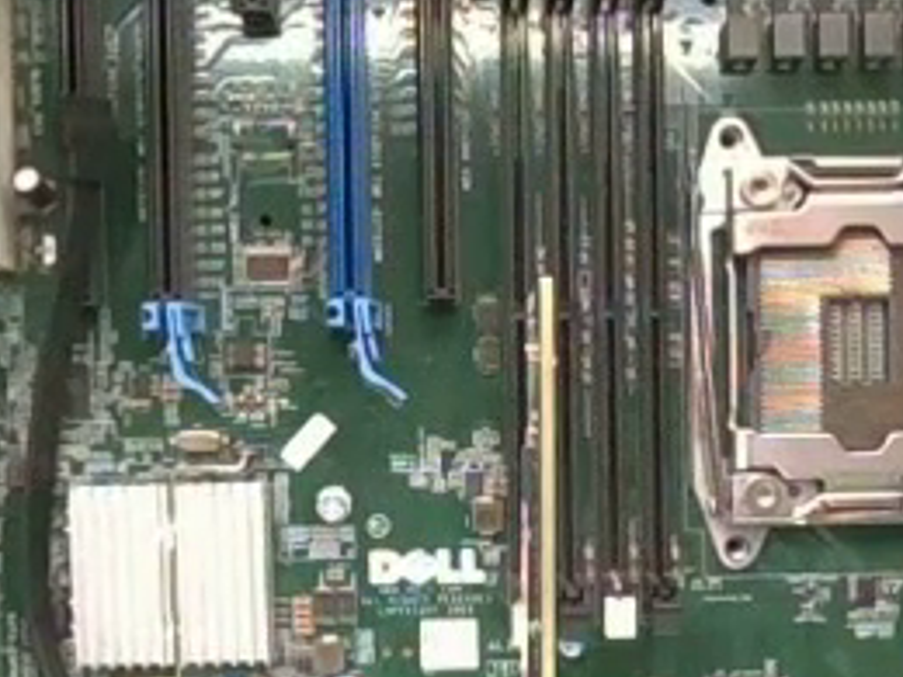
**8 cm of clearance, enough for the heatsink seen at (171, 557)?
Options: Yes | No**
Yes

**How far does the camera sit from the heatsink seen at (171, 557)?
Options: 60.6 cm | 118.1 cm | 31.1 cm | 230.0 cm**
31.1 cm

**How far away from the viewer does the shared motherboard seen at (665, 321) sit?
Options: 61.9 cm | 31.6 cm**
31.6 cm

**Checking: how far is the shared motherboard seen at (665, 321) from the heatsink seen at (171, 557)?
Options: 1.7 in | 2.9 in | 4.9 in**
4.9 in

